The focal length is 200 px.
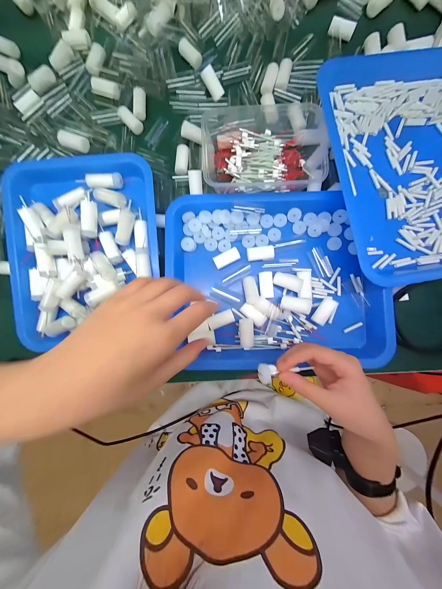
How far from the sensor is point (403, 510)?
25.9 cm

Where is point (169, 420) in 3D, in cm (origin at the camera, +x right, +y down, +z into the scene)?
(-10.2, 25.2, 40.6)

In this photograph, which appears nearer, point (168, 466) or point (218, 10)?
point (168, 466)

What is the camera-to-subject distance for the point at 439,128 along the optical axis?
31.3 cm

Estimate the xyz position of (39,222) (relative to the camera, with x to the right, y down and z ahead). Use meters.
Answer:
(-0.272, -0.108, 0.303)

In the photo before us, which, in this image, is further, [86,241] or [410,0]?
[410,0]

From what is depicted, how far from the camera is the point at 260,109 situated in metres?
0.34

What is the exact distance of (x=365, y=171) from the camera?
303mm

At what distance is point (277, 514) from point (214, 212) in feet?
1.23

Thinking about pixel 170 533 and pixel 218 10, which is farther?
pixel 218 10

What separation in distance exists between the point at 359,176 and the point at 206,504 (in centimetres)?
46.6

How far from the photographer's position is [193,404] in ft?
1.43

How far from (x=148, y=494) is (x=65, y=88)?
0.61m

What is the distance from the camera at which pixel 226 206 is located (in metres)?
0.32

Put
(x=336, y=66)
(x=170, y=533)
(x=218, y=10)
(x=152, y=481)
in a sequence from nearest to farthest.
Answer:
(x=170, y=533) → (x=152, y=481) → (x=336, y=66) → (x=218, y=10)

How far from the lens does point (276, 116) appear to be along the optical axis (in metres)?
0.34

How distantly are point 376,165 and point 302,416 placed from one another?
43.7 centimetres

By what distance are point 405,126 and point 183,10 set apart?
42.4cm

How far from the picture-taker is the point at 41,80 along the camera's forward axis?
34.1 centimetres

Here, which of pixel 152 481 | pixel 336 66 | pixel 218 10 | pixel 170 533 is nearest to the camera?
pixel 170 533

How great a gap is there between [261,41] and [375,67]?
19.2cm

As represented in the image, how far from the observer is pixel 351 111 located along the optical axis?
0.31 metres

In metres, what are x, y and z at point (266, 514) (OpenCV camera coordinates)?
(0.046, 0.224, 0.206)
